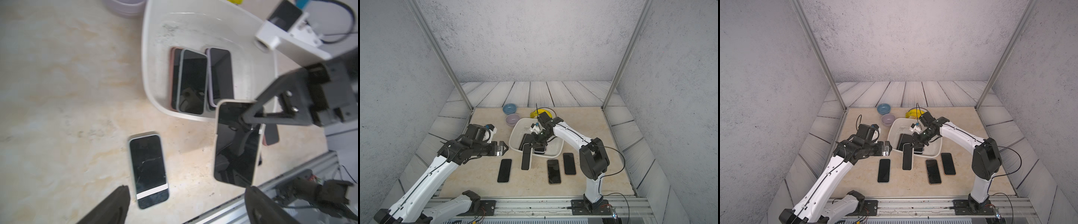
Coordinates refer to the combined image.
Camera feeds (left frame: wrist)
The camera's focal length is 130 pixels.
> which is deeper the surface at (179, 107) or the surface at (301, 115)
the surface at (179, 107)
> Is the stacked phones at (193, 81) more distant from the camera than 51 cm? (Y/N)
N
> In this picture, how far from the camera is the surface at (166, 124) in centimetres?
31.0 cm
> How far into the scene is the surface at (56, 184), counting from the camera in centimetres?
23.1 cm
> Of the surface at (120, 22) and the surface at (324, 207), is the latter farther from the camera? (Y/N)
Y
